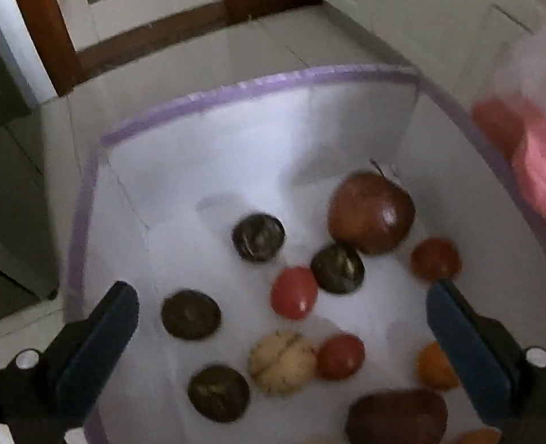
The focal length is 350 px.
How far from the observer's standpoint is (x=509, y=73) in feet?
0.47

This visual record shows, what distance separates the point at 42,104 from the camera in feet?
3.46

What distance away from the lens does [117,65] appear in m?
1.13

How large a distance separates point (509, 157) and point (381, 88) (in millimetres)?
109

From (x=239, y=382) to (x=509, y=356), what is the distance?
0.620 ft

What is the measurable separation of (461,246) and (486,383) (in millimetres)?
206

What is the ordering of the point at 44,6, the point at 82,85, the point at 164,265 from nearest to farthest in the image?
the point at 164,265 < the point at 44,6 < the point at 82,85

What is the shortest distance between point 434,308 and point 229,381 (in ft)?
0.52

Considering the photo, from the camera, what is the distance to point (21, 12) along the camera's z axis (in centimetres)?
78.5

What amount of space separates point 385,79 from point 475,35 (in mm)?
717

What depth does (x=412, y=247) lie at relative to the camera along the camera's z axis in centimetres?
29.0

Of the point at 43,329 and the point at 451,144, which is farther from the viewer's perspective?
the point at 43,329

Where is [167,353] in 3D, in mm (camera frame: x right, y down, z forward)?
(-80, 102, 249)

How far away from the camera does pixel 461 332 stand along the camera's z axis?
91 mm

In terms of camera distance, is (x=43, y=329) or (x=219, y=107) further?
(x=43, y=329)

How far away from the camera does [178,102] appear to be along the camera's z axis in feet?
0.70

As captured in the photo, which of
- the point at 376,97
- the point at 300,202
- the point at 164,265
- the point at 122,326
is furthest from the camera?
the point at 300,202

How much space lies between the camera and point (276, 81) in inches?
8.91

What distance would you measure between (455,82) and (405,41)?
21.8cm

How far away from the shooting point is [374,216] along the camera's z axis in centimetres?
24.4

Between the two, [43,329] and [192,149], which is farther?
[43,329]

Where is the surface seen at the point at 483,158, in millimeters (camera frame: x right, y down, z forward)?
(143, -40, 205)

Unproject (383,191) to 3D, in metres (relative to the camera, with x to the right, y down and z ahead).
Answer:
(0.080, -0.022, 0.246)
